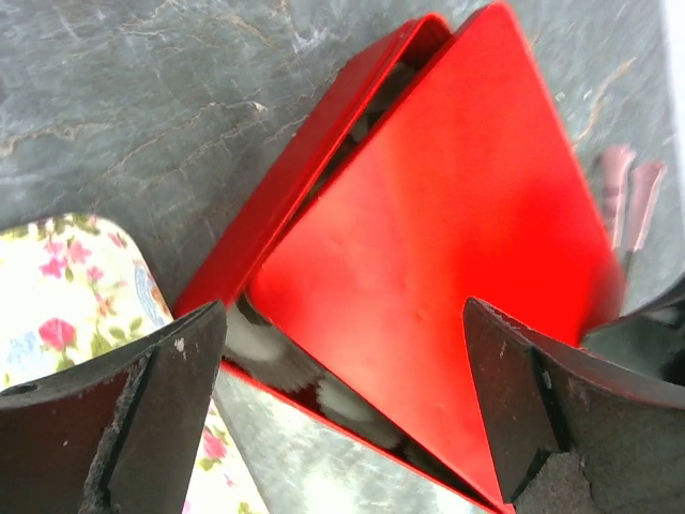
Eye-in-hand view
[request] Suppose the flowered tray located at (x=81, y=297) moved straight down the image without any sideways drift. Would it end up in the right half of the frame?
[reply] No.
[request] Pushing it away from the image centre, which direction does the flowered tray located at (x=81, y=297) go: right or left?
[reply] Left.
